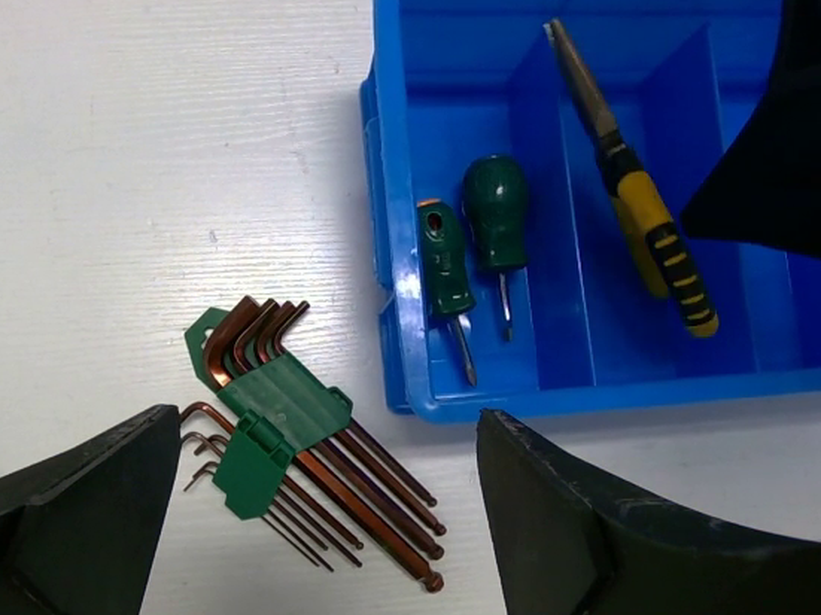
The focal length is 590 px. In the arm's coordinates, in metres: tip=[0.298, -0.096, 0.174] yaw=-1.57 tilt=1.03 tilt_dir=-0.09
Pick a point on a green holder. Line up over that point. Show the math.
Green holder: at (286, 413)
Where the gripper would land: (295, 430)
Offset right in the image ≈ -0.004 m
Offset up in the image ≈ 0.008 m
Image right, in the arm's axes = (cos(yaw), sin(yaw)) = (cos(-1.57), sin(-1.57)) = (0.001, -1.000)
Image up, in the arm's axes = (-sin(yaw), cos(yaw)) = (1.000, 0.001)
Move = offset right · image right + offset up · image up = -0.004 · (0.001, -1.000) + 0.008 · (1.000, 0.001) = (0.008, 0.004) m
New position = tip + move = (0.298, -0.096) + (0.008, 0.004) = (0.306, -0.092) m
Length of the move = √(0.008² + 0.004²) = 0.009 m
Already lined up (within 0.02 m)? 0.009 < 0.02, so yes
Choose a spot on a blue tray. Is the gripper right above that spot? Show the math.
Blue tray: at (462, 88)
Where the gripper would land: (295, 430)
Offset right in the image ≈ 0.092 m
Offset up in the image ≈ 0.192 m
Image right, in the arm's axes = (cos(yaw), sin(yaw)) = (cos(-1.57), sin(-1.57)) = (0.001, -1.000)
Image up, in the arm's axes = (-sin(yaw), cos(yaw)) = (1.000, 0.001)
Move = offset right · image right + offset up · image up = 0.092 · (0.001, -1.000) + 0.192 · (1.000, 0.001) = (0.192, -0.092) m
New position = tip + move = (0.298, -0.096) + (0.192, -0.092) = (0.490, -0.188) m
Length of the move = √(0.192² + (-0.092)²) = 0.213 m
Lined up (within 0.02 m)? 0.213 ≥ 0.02, so no
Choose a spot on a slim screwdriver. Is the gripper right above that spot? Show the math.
Slim screwdriver: at (441, 234)
Where the gripper would land: (295, 430)
Offset right in the image ≈ 0.070 m
Offset up in the image ≈ 0.096 m
Image right, in the arm's axes = (cos(yaw), sin(yaw)) = (cos(-1.57), sin(-1.57)) = (0.001, -1.000)
Image up, in the arm's axes = (-sin(yaw), cos(yaw)) = (1.000, 0.001)
Move = offset right · image right + offset up · image up = 0.070 · (0.001, -1.000) + 0.096 · (1.000, 0.001) = (0.096, -0.070) m
New position = tip + move = (0.298, -0.096) + (0.096, -0.070) = (0.394, -0.166) m
Length of the move = √(0.096² + (-0.070)²) = 0.119 m
Lined up (within 0.02 m)? 0.119 ≥ 0.02, so no
